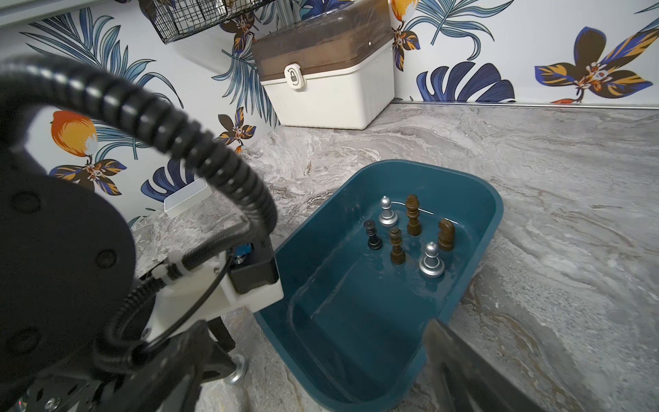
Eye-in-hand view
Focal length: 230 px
The separation between the fingertips and the dark pawn at pixel x=374, y=241 measures 0.21 meters.
